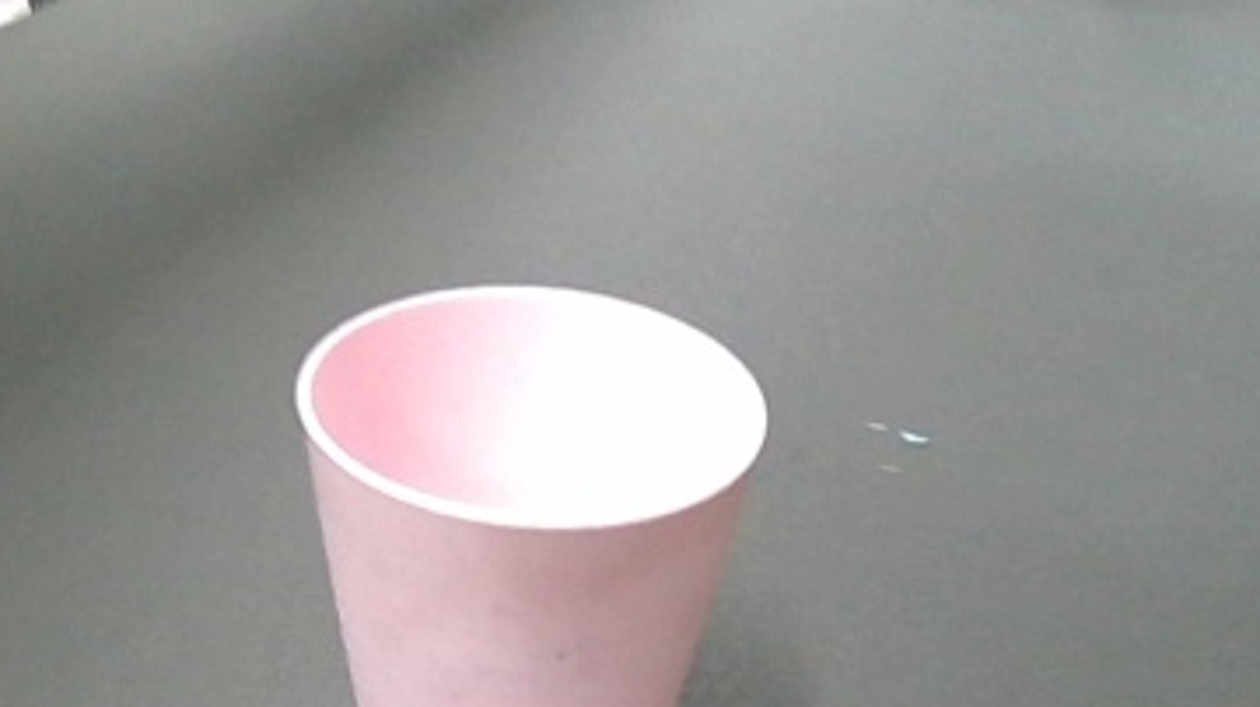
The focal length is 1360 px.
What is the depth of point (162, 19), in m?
0.649
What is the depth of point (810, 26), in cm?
72.7
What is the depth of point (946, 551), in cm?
33.8
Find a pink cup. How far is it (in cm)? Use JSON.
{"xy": [530, 456], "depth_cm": 26.5}
